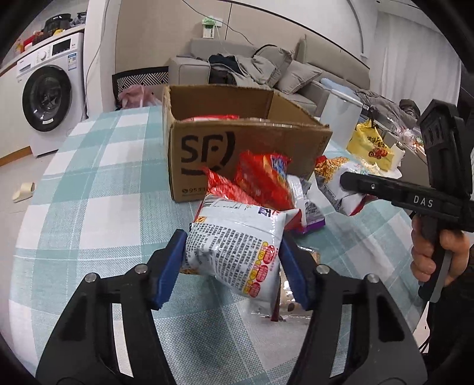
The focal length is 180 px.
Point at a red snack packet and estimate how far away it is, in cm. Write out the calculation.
Location: (260, 175)
Endpoints: (234, 178), (287, 183)
Apparent size = √((287 - 234)² + (183 - 178)²) = 53 px
Physical size ≈ 5.5 cm
Distance = focal length × physical size / apparent size = 180 × 5.5 / 53 = 18.7 cm
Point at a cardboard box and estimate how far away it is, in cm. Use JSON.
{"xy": [214, 144], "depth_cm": 21.2}
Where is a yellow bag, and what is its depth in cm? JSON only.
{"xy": [366, 143], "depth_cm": 75.8}
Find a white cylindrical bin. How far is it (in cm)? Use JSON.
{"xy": [341, 112], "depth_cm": 64.5}
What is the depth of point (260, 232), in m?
0.109
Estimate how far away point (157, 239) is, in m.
0.213
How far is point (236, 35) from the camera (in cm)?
191.6
